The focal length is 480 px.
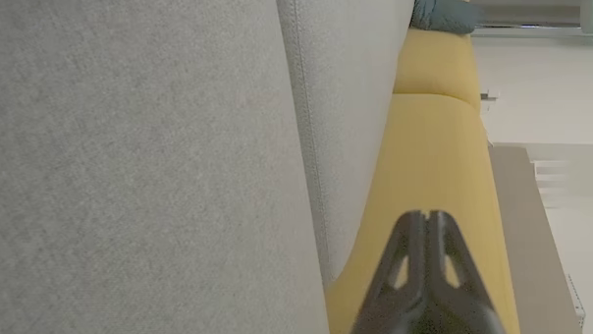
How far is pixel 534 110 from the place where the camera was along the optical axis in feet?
7.206

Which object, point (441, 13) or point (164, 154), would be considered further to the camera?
point (441, 13)

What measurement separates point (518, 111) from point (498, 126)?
209 mm

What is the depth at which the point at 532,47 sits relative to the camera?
3014 mm

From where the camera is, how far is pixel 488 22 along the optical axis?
3530 mm

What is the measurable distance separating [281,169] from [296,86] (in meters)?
0.261

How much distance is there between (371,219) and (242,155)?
2.561 ft

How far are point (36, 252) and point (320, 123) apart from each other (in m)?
0.520

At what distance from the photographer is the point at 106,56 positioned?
20.3 cm

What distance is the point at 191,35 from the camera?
26.2 cm

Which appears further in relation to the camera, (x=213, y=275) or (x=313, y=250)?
(x=313, y=250)

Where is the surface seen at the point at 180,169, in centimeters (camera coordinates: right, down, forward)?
(-5.3, 0.1, 24.9)

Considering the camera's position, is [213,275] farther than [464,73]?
No

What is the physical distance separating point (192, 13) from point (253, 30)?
85 mm

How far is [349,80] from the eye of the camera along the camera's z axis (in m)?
0.727

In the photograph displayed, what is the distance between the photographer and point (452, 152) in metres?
1.304

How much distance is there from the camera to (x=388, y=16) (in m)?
1.232

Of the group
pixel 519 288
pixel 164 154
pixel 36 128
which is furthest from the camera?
pixel 519 288

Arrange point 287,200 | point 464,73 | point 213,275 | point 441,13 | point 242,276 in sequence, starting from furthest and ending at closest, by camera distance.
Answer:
point 441,13
point 464,73
point 287,200
point 242,276
point 213,275

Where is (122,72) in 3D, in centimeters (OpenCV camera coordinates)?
(-6.6, -3.7, 21.2)

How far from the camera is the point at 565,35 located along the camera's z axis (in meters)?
3.211

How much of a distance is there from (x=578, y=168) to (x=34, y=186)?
2169 mm

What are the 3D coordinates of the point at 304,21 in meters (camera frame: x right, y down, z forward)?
(0.012, -0.178, 0.606)
